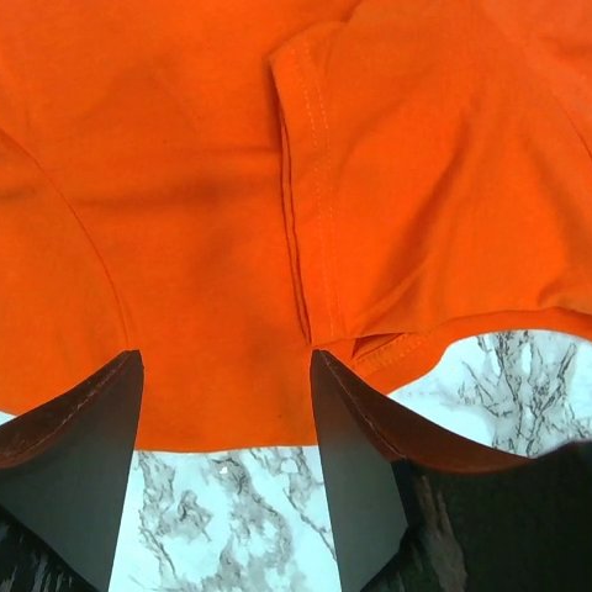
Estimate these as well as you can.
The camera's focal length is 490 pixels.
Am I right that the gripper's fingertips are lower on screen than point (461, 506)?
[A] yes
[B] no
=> B
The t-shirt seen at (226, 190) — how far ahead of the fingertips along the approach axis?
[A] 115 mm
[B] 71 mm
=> A
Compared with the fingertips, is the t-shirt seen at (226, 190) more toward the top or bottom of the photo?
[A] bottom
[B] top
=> B
